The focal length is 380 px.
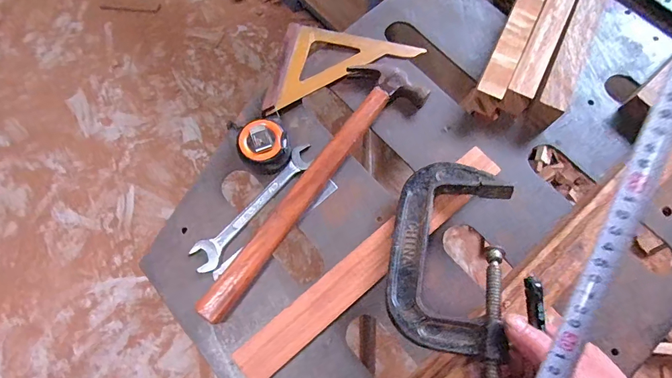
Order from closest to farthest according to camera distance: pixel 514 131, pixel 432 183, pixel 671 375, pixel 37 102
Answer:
1. pixel 432 183
2. pixel 514 131
3. pixel 671 375
4. pixel 37 102

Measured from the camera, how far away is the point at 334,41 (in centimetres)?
50.3

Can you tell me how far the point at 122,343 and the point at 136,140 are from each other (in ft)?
2.21

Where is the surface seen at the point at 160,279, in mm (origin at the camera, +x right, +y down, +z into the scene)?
(-191, 99, 415)

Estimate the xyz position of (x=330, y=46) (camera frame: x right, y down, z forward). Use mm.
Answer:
(-8, -189, 504)

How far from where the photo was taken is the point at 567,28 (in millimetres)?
461

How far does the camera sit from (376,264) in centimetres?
39.8

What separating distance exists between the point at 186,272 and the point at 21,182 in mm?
1251

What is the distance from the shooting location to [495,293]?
33.9cm

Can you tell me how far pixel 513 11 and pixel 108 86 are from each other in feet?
4.63

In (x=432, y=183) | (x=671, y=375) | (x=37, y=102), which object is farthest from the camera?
(x=37, y=102)

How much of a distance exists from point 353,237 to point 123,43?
1444 millimetres

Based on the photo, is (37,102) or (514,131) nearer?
(514,131)

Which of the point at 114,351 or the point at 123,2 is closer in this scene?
the point at 114,351

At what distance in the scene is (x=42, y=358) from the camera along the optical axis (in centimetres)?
113.8

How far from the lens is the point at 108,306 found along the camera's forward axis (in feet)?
3.85

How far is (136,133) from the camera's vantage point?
1.36 metres

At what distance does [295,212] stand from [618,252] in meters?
0.29

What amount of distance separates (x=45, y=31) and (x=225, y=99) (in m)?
0.81

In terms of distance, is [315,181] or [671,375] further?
[671,375]

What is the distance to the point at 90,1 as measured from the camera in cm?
149.6

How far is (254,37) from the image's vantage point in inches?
59.04

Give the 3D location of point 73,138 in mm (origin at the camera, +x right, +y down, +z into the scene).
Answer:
(-921, -178, 1334)
